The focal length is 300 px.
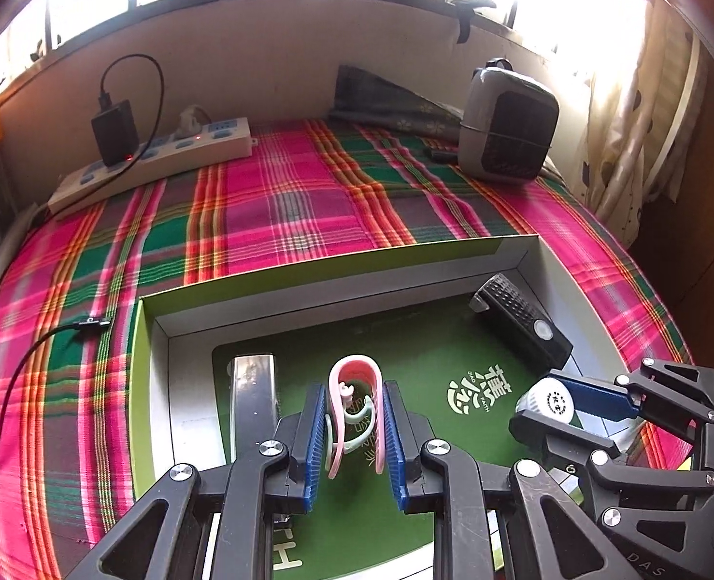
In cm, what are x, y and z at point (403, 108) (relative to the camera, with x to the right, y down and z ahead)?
(6.3, -24.8, 35.0)

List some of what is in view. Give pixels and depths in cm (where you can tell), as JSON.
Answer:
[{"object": "shallow box", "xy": [332, 263], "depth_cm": 13.8}, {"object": "black cable", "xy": [17, 372]}, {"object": "black charger", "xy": [114, 131]}, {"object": "pink hair clip", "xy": [351, 372], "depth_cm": 11.9}, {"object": "metal bar", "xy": [254, 396], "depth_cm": 11.5}, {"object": "white power strip", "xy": [158, 160], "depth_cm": 23.1}]

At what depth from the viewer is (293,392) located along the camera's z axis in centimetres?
12.7

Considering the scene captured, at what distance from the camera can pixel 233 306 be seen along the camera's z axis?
0.442 ft

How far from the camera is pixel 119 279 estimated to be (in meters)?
0.16

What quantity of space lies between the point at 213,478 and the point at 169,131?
0.41 meters

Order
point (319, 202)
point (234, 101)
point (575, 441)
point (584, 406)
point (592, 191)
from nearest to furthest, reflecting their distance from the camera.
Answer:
point (575, 441) < point (584, 406) < point (319, 202) < point (234, 101) < point (592, 191)

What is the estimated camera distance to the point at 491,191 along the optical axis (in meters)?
0.28

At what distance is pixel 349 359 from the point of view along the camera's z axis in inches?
4.63

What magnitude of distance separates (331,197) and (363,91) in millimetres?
225

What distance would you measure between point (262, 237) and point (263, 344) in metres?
0.08

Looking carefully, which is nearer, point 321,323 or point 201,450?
point 201,450

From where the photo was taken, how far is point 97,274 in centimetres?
15.9

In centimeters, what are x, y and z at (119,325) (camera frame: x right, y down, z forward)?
(-14.3, 1.8, 13.6)

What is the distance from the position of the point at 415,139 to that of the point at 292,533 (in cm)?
40.7

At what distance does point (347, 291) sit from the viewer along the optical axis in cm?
15.3

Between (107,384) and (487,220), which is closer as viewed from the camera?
(107,384)

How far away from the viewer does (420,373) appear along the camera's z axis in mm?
141
